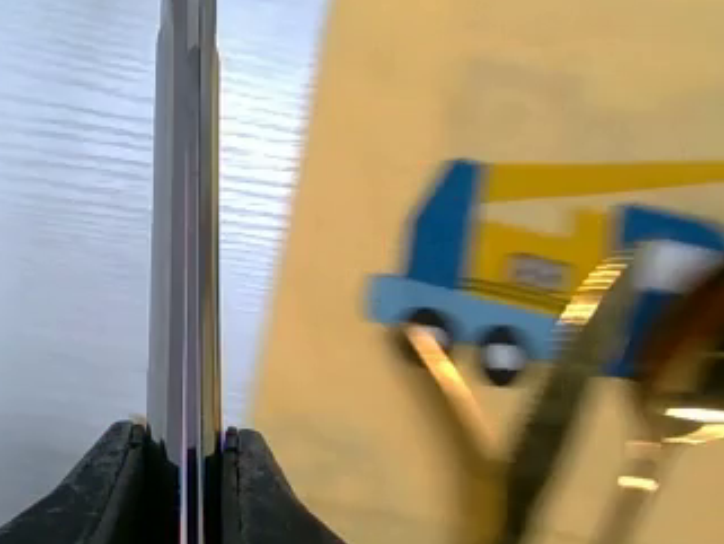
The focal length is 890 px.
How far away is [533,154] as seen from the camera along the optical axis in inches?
10.64

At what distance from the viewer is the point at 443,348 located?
10.30 inches

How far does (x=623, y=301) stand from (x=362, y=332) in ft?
0.258

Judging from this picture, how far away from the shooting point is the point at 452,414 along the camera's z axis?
0.858 feet

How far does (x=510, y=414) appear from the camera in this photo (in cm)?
26.5

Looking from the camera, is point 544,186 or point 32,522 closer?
point 32,522

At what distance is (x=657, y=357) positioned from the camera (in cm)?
27.3

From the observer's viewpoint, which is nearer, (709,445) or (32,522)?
(32,522)

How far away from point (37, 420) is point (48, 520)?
0.496 feet

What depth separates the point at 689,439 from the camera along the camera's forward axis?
27.6 centimetres

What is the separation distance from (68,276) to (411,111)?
108 millimetres

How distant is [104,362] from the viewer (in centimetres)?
24.0

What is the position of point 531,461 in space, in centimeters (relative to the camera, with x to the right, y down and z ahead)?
(4.9, 5.6, 26.6)

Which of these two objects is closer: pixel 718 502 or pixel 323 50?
pixel 323 50

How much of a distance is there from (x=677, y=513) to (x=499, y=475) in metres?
0.057

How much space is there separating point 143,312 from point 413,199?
84mm

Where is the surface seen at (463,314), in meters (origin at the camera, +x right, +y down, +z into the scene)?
(0.029, 0.013, 0.264)

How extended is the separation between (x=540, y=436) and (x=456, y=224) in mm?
67

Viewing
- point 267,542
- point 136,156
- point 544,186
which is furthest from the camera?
point 544,186

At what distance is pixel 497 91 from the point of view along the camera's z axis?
269mm

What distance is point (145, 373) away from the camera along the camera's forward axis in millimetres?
243

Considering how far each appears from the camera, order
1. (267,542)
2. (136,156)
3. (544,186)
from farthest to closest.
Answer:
(544,186)
(136,156)
(267,542)

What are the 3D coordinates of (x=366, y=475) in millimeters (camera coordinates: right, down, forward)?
(1, 59, 255)
